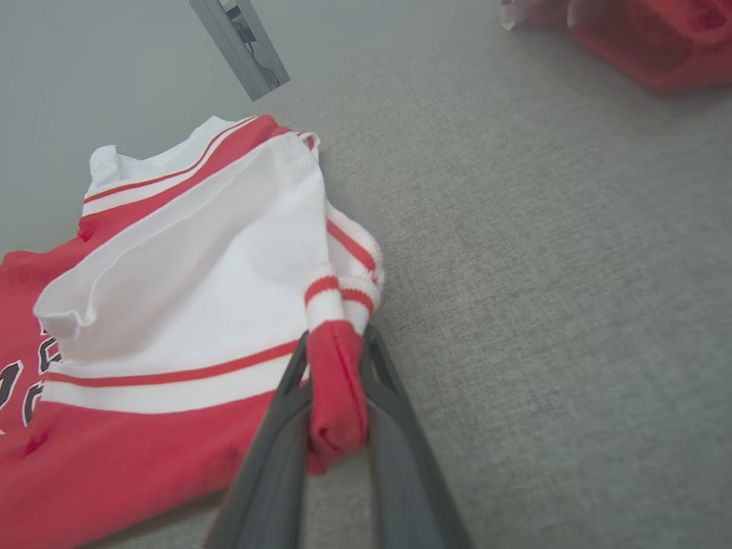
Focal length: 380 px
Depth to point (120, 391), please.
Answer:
Close to 13 cm.
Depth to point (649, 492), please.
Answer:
Close to 8 cm.
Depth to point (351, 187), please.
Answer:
Close to 18 cm.
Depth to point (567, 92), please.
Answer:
Close to 17 cm.
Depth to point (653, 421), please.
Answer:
Close to 9 cm.
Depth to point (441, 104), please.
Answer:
Close to 20 cm.
